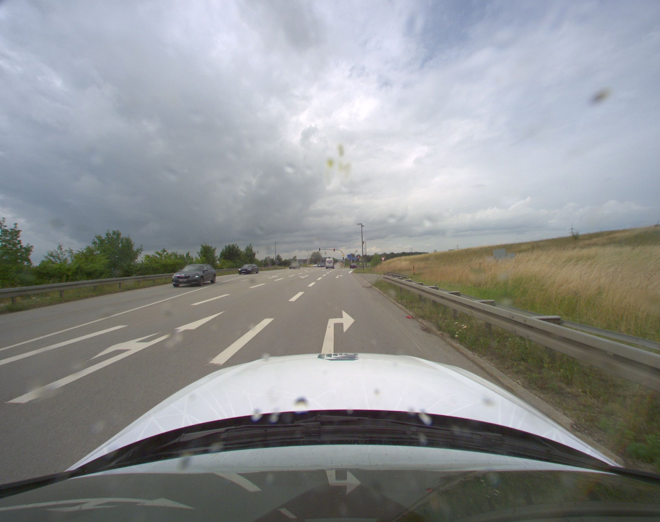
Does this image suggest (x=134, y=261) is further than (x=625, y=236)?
No

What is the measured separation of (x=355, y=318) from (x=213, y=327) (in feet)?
12.0

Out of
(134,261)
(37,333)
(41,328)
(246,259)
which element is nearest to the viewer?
(37,333)

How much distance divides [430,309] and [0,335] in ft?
34.1

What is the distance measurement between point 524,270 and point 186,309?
12.4m

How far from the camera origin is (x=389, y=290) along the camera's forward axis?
450 inches

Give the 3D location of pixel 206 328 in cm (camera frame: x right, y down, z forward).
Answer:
(-313, 167, 605)

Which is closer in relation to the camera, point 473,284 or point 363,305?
point 363,305

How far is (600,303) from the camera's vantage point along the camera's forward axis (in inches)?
179

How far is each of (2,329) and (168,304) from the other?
13.3ft

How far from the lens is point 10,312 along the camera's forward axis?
838 centimetres

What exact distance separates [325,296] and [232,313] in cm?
464

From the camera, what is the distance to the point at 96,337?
544 centimetres

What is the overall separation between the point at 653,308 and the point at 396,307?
18.0ft

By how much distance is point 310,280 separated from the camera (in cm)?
2257

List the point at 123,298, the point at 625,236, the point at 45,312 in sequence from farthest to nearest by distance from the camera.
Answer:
1. the point at 625,236
2. the point at 123,298
3. the point at 45,312

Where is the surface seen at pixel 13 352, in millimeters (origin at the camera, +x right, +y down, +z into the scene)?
(-5881, 1684, 4520)

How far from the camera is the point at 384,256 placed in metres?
74.8

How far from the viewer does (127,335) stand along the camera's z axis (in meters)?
5.45

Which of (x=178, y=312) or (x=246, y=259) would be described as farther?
(x=246, y=259)

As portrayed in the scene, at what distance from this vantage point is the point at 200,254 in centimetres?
4088

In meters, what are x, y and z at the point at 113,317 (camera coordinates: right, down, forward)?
(-6.67, 1.73, 7.45)

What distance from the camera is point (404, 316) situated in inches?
273
